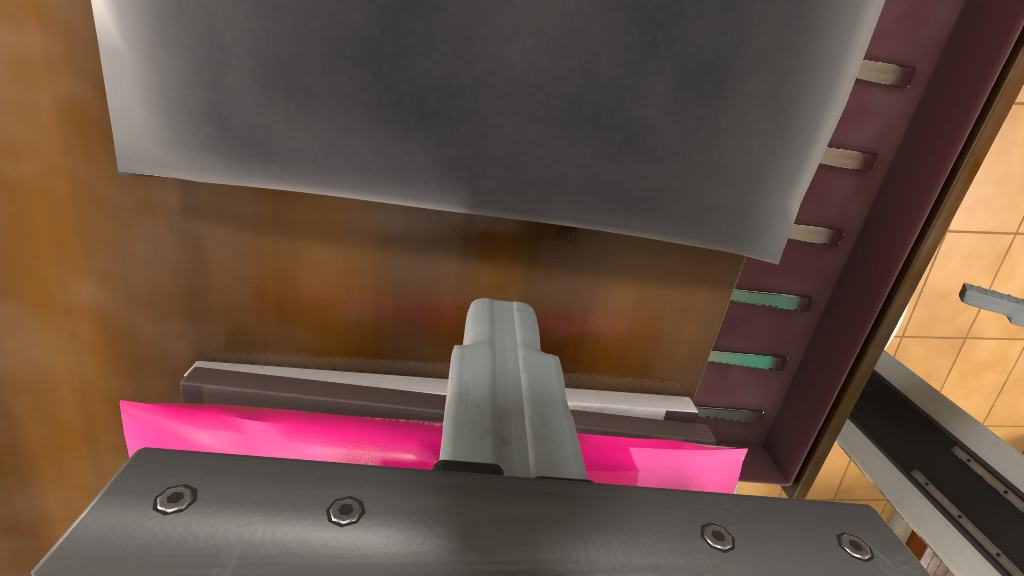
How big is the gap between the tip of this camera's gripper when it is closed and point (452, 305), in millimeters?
38

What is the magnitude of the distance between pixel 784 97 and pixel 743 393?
1.193 ft

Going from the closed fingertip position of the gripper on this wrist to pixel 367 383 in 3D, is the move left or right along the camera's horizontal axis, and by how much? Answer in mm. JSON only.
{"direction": "left", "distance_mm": 52}

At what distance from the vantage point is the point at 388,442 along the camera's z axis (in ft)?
0.528

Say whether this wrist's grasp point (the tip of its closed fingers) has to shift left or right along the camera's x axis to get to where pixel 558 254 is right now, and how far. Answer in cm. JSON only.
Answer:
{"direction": "right", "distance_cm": 2.1}

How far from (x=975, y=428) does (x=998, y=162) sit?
88.8 centimetres

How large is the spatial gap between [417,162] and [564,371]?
11.4 centimetres

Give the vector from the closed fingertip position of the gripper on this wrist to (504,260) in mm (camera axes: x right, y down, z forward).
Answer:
(1, -23, 26)

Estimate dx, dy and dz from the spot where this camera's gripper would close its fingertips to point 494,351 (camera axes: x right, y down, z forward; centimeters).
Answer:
(0.0, 0.3, -3.4)

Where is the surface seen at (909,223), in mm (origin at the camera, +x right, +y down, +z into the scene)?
(260, -42, 340)

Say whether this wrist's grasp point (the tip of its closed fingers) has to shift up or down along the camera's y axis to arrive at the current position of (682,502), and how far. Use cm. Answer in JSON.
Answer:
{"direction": "down", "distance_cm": 1.9}

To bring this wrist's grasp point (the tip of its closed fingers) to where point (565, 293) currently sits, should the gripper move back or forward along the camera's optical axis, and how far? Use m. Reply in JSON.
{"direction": "forward", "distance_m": 0.033}

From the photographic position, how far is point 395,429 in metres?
0.167

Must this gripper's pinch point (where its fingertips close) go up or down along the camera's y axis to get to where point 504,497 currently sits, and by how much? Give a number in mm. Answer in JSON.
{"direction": "down", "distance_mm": 17}

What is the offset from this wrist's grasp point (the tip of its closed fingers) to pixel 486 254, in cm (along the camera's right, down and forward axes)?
(-0.5, -2.5, 2.5)

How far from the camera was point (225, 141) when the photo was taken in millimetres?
127

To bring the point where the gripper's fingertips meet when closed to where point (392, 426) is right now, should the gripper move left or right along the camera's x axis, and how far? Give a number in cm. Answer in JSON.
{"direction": "left", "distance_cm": 3.5}

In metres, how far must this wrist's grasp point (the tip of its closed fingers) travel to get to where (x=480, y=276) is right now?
0.034

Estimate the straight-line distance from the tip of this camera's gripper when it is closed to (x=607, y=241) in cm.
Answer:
5.5

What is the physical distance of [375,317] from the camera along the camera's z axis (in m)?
0.198
